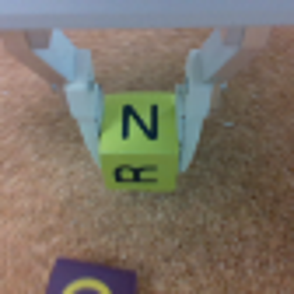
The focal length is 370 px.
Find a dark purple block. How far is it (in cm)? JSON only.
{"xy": [78, 278], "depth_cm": 15.4}
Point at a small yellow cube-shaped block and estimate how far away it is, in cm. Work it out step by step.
Pixel: (138, 148)
Opposite edges: (103, 141), (176, 141)
Apparent span = 176 - 103 = 73 px
True span ≈ 3.2 cm
Depth = focal length × true span / apparent span = 370 × 3.2 / 73 = 16.2 cm
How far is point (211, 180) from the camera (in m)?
0.217
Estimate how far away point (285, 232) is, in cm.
20.0
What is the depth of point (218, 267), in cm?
19.0
